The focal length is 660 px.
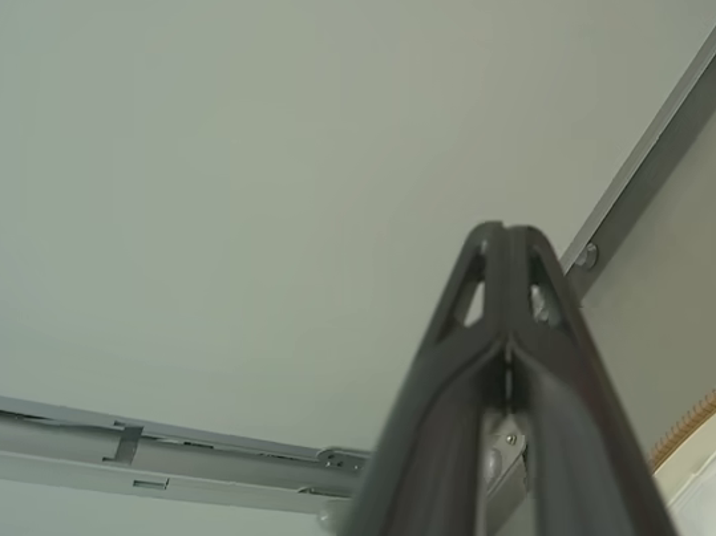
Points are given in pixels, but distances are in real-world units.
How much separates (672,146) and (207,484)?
2.235 ft

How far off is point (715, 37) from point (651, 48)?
70mm

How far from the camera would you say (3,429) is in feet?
2.714

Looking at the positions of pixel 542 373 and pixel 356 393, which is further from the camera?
pixel 356 393

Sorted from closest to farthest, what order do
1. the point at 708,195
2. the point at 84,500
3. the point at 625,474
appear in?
1. the point at 625,474
2. the point at 708,195
3. the point at 84,500

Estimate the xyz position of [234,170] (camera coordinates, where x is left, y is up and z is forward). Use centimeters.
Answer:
(12.4, 10.1, 69.2)

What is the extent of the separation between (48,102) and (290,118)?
0.215 metres

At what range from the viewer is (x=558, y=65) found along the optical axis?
62.1 cm

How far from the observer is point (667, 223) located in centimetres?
71.0

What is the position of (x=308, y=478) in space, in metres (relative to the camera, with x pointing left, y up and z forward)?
(0.061, -0.281, 0.941)

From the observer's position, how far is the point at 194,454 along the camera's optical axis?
90.7 cm

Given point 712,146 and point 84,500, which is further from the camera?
point 84,500

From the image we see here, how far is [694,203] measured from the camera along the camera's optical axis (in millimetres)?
671

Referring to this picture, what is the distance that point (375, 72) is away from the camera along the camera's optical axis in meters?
0.626

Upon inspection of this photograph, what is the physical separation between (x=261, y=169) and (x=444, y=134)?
0.628ft

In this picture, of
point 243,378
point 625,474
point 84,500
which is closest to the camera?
point 625,474

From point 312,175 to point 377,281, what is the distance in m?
0.161

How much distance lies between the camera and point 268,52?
2.015 ft

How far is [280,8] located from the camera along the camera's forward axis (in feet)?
1.931

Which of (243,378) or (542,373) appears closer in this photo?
(542,373)

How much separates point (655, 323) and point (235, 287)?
476mm

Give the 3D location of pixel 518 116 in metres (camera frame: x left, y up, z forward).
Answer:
(-0.167, 0.158, 0.655)

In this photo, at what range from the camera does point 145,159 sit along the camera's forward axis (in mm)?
681
